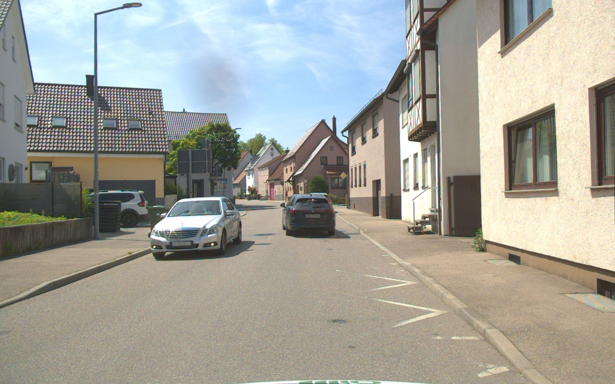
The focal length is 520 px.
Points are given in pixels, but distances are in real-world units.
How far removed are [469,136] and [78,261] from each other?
39.3 ft

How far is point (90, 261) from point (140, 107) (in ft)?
83.2

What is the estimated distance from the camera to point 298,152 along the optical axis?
70379 mm

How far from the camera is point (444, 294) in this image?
299 inches

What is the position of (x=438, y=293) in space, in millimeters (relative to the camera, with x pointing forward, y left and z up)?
(7772, -1894, -1505)

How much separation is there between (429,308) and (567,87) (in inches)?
156

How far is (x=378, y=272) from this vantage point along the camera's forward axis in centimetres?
1002

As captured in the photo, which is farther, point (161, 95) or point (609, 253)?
point (161, 95)

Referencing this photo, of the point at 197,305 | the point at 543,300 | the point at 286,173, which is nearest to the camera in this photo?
the point at 543,300

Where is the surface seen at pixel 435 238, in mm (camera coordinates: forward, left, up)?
(15579, -3714, -1435)

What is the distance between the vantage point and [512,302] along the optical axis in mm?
6598

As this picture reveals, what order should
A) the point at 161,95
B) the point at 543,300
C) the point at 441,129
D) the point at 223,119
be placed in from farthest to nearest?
1. the point at 223,119
2. the point at 161,95
3. the point at 441,129
4. the point at 543,300

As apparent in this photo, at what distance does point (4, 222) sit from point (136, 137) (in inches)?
755

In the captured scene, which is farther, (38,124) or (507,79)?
(38,124)

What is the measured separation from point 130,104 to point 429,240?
26.7 m

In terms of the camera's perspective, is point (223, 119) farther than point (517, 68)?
Yes

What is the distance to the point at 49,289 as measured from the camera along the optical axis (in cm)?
895

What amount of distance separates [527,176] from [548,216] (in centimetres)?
174

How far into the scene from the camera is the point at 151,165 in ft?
109

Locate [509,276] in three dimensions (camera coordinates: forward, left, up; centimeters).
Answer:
(844, -322, -137)

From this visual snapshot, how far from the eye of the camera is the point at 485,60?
12.0 m

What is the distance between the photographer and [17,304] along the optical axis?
7948 millimetres

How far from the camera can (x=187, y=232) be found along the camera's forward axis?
43.1 ft
